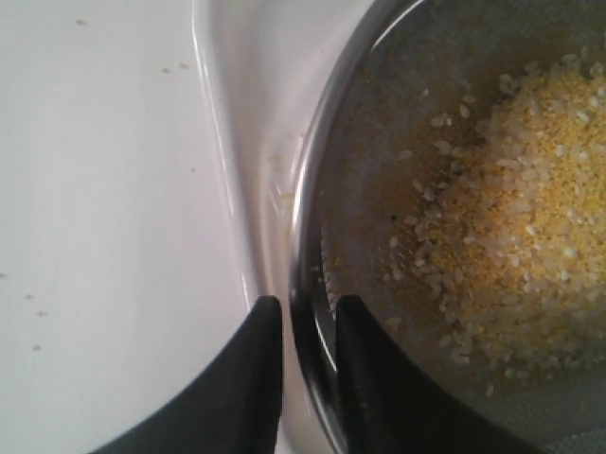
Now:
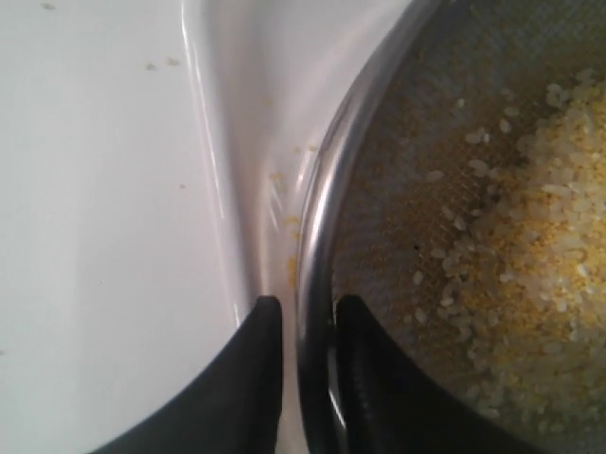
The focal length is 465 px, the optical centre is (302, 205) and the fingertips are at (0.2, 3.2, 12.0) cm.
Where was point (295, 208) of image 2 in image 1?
[290, 185]
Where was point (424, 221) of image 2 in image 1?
[399, 194]
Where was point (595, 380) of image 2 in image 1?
[551, 329]
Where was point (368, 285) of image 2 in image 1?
[353, 249]
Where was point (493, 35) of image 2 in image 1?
[453, 35]
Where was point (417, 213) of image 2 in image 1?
[392, 187]
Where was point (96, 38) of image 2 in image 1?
[120, 47]
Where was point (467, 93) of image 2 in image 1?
[432, 84]
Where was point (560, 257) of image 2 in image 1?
[512, 220]
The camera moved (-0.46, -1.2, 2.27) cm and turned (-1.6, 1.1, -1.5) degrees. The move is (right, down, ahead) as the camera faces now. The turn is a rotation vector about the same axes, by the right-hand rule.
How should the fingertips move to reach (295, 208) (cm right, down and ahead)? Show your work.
In image 1: (290, 185)
Lens distortion: small
Corrected for the turn = (290, 185) rotated by (1.6, -1.1, 1.5) degrees = (282, 172)
Parallax in y = 172 - 208 = -36 px
Pixels from centre = 172 - 205 = -33 px
Depth = (focal length × move down - pixels from centre × move ahead) / parallax = (465 × (-1.2) - (-33) × 2.27) / (-36) = (-558 - (-74.91)) / (-36) = -483.09 / (-36) = 13.4 cm
Right of the camera = (x - centre x) × depth / focal length = (295 - 302) × 13.4 / 465 = -0.2 cm
Down from the camera = (y - centre y) × depth / focal length = (208 - 205) × 13.4 / 465 = 0.1 cm
From the fingertips = (right, down, depth) - fingertips = (-0.2, 0.1, 13.4) - (0.2, 3.2, 12.0) = (-0.4, -3.1, 1.4) cm
Would the fingertips close on that exact spot? no
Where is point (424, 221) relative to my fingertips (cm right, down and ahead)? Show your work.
In image 1: (399, 194)
Lens distortion: small
Corrected for the turn = (399, 194) rotated by (1.6, -1.1, 1.5) degrees = (390, 183)
Parallax in y = 183 - 221 = -38 px
Pixels from centre = 183 - 205 = -22 px
Depth = (focal length × move down - pixels from centre × move ahead) / parallax = (465 × (-1.2) - (-22) × 2.27) / (-38) = (-558 - (-49.94)) / (-38) = -508.06 / (-38) = 13.4 cm
Right of the camera = (x - centre x) × depth / focal length = (424 - 302) × 13.4 / 465 = 3.5 cm
Down from the camera = (y - centre y) × depth / focal length = (221 - 205) × 13.4 / 465 = 0.5 cm
From the fingertips = (right, down, depth) - fingertips = (3.5, 0.5, 13.4) - (0.2, 3.2, 12.0) = (3.3, -2.7, 1.4) cm
Would the fingertips close on that exact spot? no
